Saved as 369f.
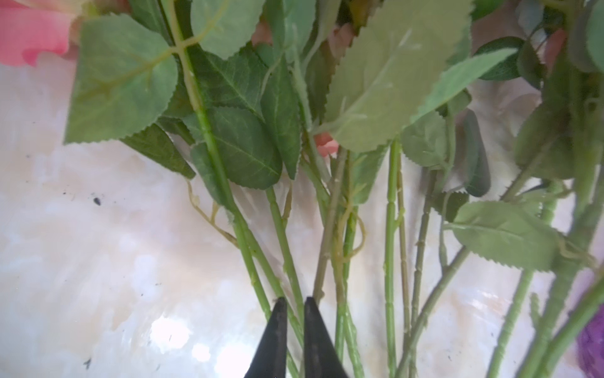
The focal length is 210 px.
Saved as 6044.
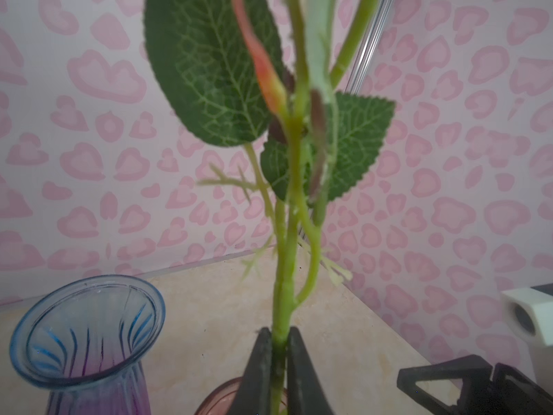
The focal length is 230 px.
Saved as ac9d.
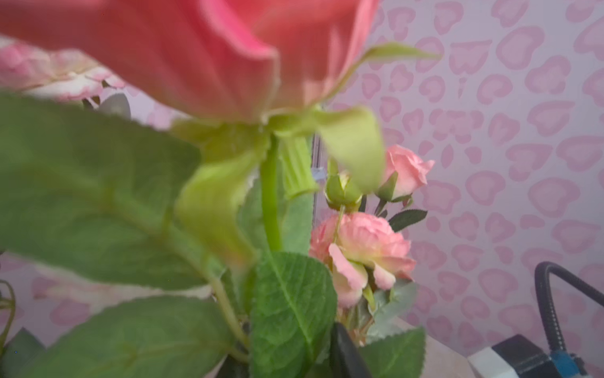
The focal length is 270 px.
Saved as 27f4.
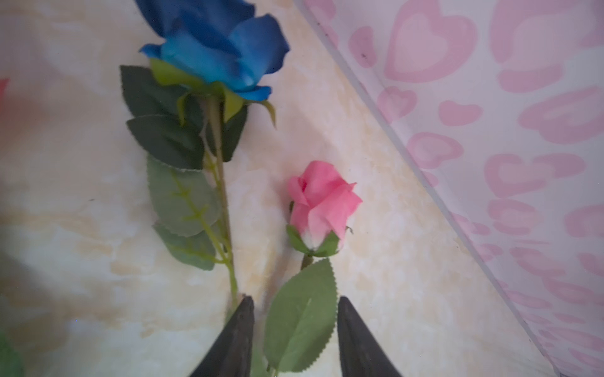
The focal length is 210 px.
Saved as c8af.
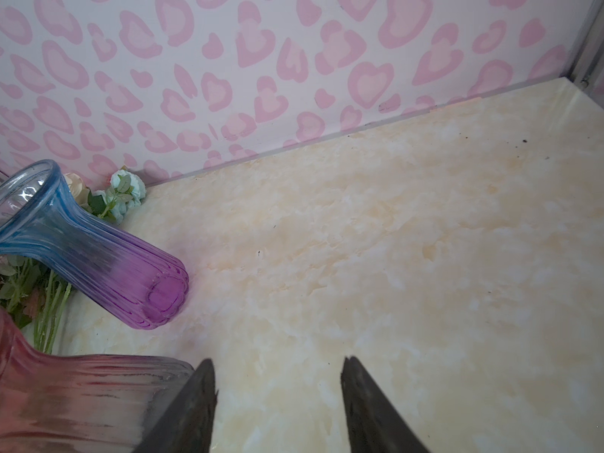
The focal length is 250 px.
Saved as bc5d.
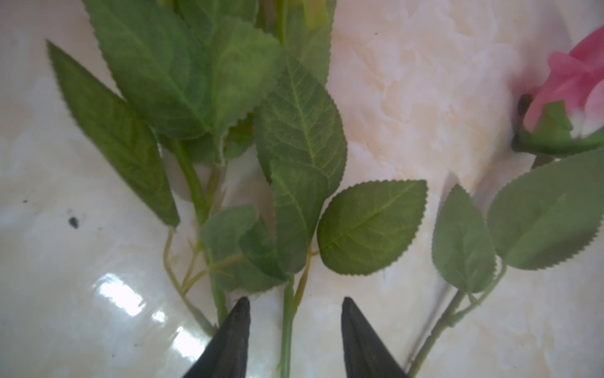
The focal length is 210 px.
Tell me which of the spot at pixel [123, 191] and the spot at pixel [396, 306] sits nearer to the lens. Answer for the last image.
the spot at pixel [123, 191]
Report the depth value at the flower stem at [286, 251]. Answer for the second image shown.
about 3.1 inches
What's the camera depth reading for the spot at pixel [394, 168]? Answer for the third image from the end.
about 9.7 inches
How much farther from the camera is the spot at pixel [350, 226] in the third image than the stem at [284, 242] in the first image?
1.6 inches
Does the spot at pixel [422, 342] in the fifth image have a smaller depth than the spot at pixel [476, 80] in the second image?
yep
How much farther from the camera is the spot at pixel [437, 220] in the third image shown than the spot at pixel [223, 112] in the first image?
22.5 inches
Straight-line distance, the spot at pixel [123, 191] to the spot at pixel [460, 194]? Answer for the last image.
about 7.0 inches
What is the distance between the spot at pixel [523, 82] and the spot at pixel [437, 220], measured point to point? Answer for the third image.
about 12.4 inches
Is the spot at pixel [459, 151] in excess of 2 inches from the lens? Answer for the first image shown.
yep
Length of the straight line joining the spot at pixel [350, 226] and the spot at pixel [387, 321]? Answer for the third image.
about 2.4 inches
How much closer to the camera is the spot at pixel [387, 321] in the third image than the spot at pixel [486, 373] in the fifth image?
2.7 inches
